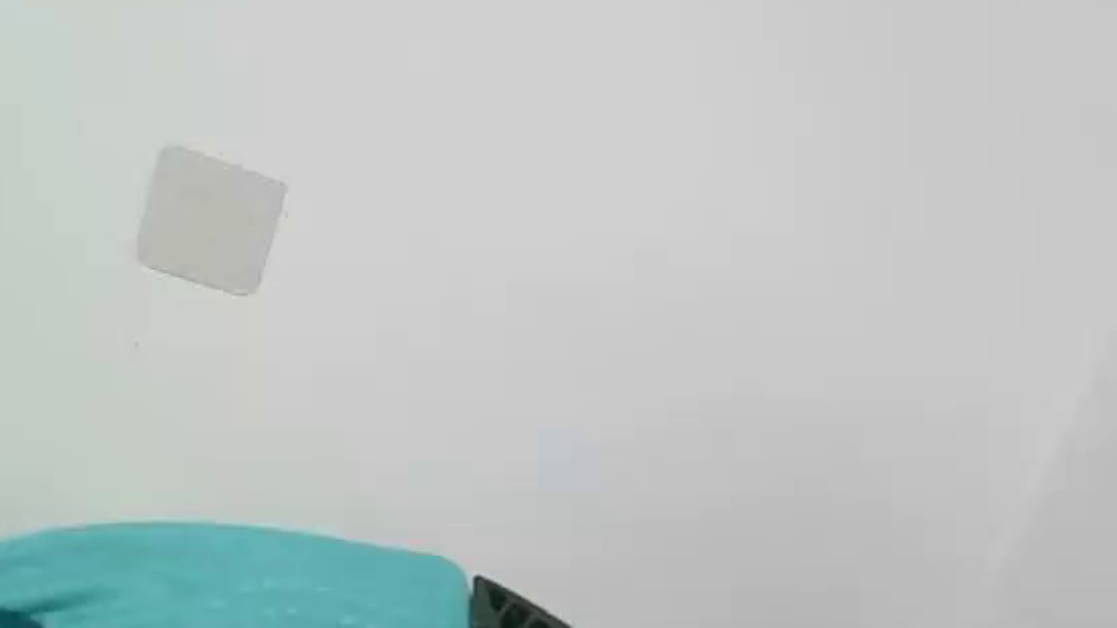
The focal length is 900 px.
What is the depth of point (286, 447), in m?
0.472
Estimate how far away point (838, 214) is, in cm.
49.7
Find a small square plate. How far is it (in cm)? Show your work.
Location: (212, 218)
Edge pixels: (188, 280), (227, 161)
Apparent size = √((227 - 188)² + (280 - 161)²) = 125 px
Real size ≈ 5.9 cm
Distance from the camera = focal length × real size / apparent size = 900 × 5.9 / 125 = 42.5 cm
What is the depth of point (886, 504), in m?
0.569
